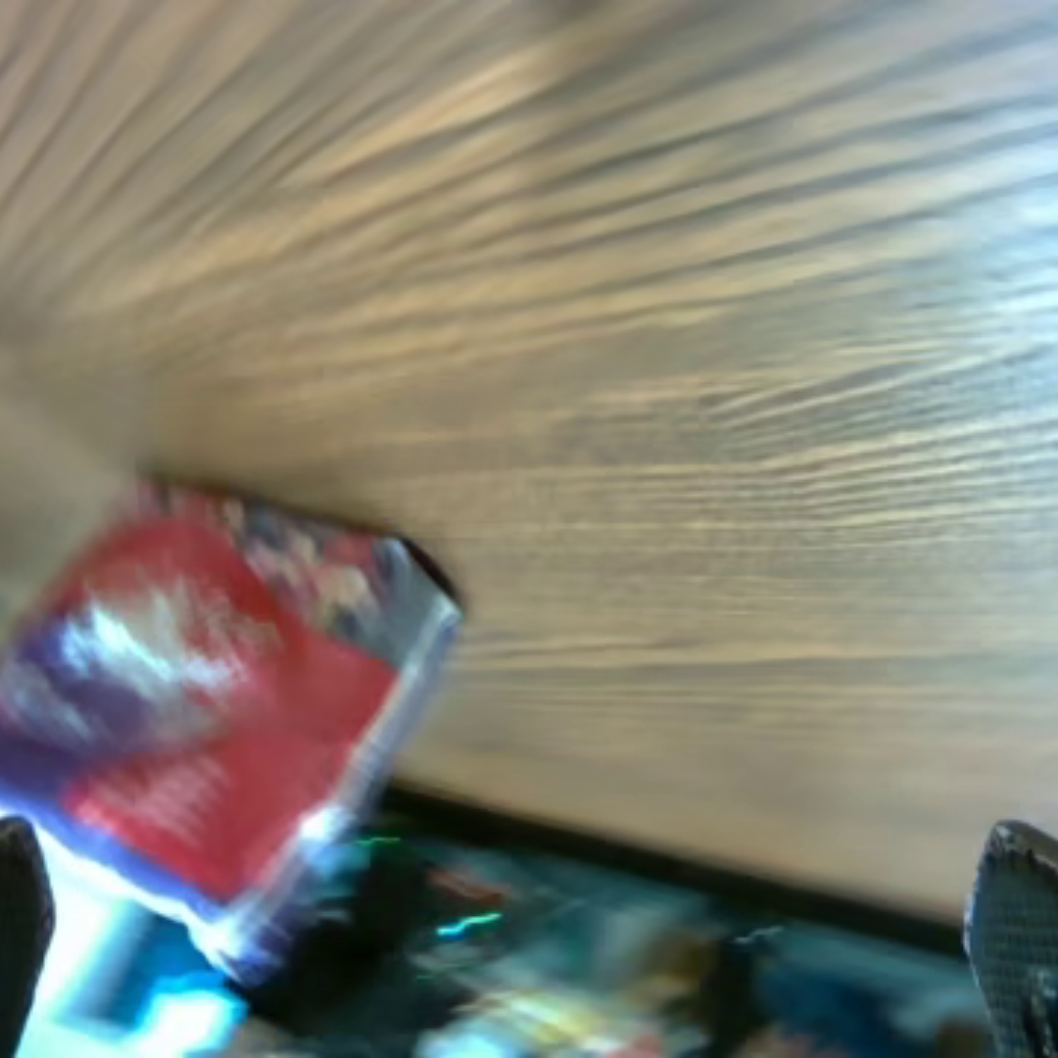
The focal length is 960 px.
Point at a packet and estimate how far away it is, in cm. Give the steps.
Position in the image: (195, 706)
Endpoints: (91, 870), (294, 516)
Span in the image = sqrt((294 - 91)**2 + (870 - 516)**2) = 408 px
True span ~ 11.9 cm
Depth = focal length * true span / span in the image = 960 * 11.9 / 408 = 28.0 cm
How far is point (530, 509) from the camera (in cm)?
25.2
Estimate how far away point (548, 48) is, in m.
0.137
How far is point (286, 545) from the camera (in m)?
0.307
